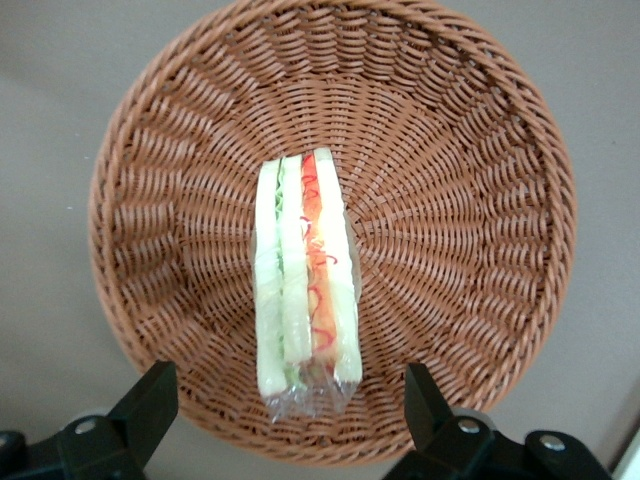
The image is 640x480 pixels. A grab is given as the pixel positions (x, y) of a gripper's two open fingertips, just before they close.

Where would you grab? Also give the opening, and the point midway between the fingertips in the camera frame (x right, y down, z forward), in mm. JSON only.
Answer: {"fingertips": [[220, 302], [393, 268]], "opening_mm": 88, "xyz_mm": [-8, 20, 193]}

